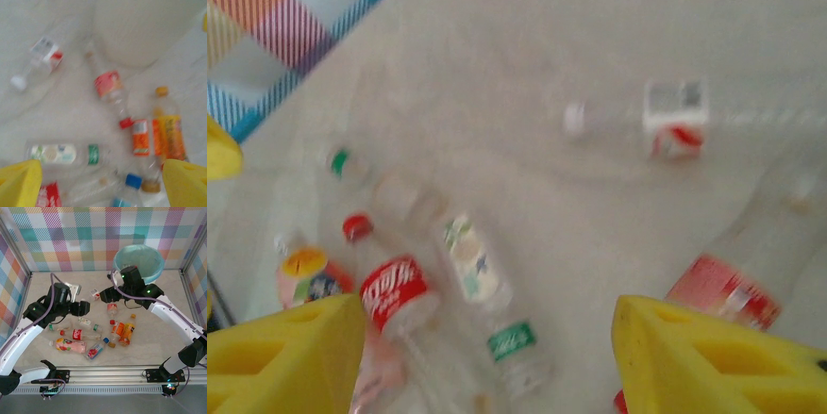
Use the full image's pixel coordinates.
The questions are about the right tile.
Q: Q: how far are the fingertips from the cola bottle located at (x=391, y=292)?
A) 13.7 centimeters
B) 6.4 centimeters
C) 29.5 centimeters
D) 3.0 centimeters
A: C) 29.5 centimeters
